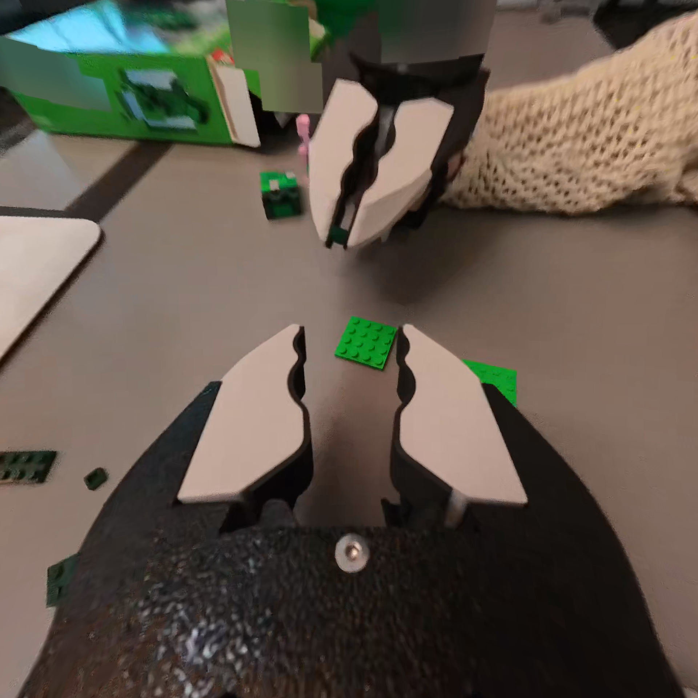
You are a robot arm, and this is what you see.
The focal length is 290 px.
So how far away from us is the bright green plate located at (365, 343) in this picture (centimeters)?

about 19.0 centimeters

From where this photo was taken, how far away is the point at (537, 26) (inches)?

about 20.0 inches

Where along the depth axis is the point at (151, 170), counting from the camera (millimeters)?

about 316 millimeters

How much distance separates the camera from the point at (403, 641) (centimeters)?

about 4.1 centimeters

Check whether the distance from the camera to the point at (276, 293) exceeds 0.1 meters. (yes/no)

yes

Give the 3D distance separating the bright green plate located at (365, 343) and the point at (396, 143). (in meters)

about 0.108 meters

